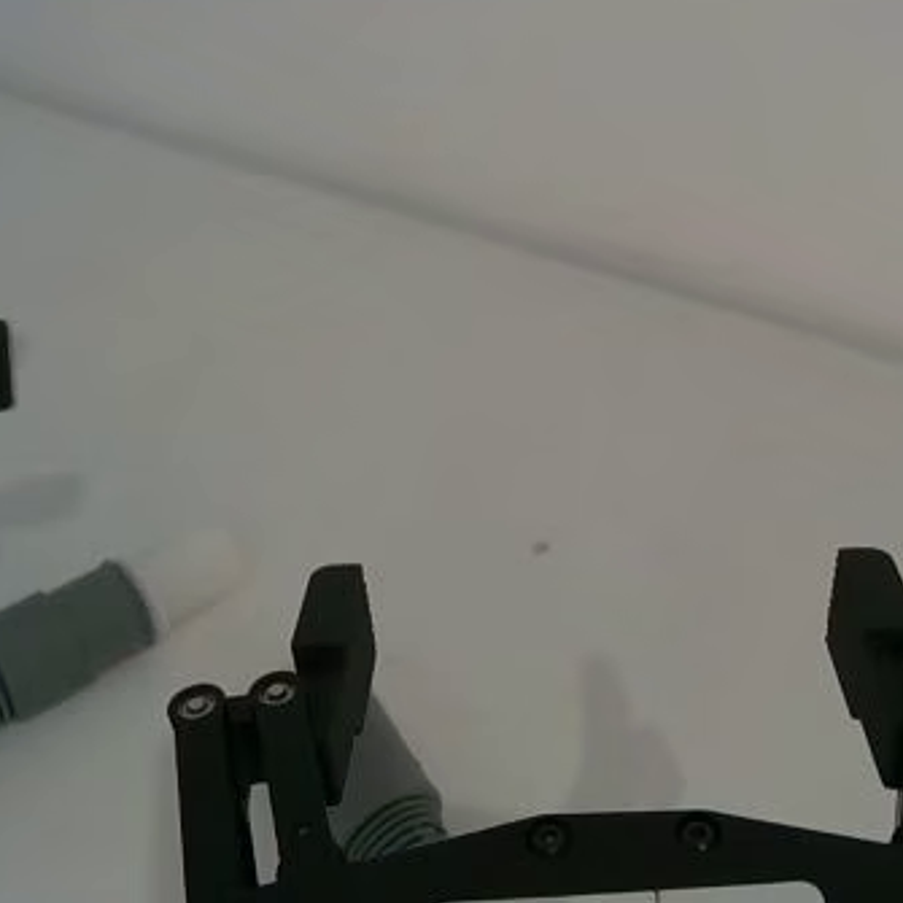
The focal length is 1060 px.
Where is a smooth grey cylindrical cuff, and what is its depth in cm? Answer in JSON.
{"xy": [63, 637], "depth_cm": 26.8}
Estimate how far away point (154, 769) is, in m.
0.26
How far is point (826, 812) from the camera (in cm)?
27.9
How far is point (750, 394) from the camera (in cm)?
39.7
